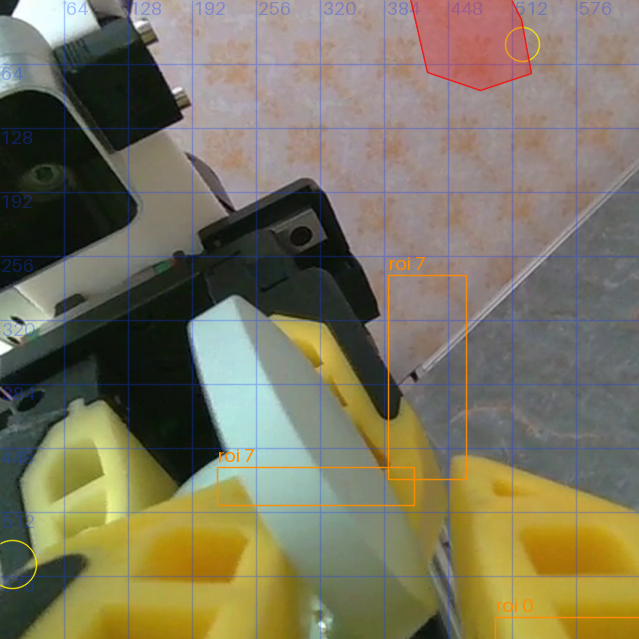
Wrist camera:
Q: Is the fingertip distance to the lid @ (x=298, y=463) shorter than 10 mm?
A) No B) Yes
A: A) No
